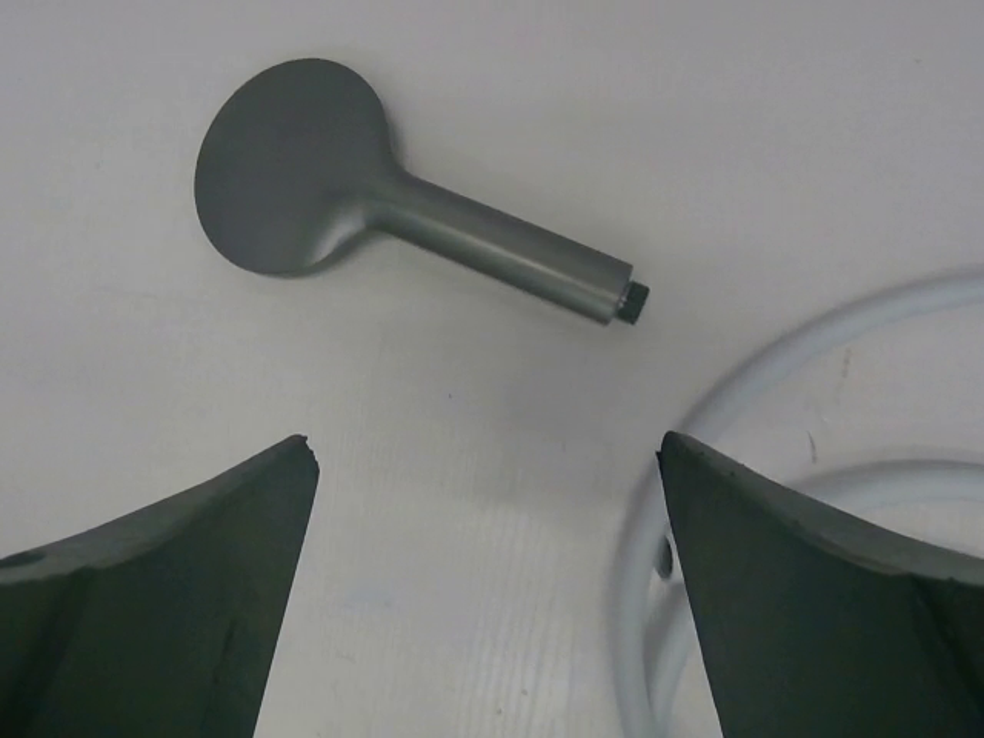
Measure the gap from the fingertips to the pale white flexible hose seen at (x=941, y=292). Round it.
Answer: Estimated at 0.27 meters.
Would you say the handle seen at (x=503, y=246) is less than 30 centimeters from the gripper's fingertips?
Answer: Yep
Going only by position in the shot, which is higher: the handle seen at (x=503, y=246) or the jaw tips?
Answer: In the shot, the handle seen at (x=503, y=246) appears higher than the jaw tips.
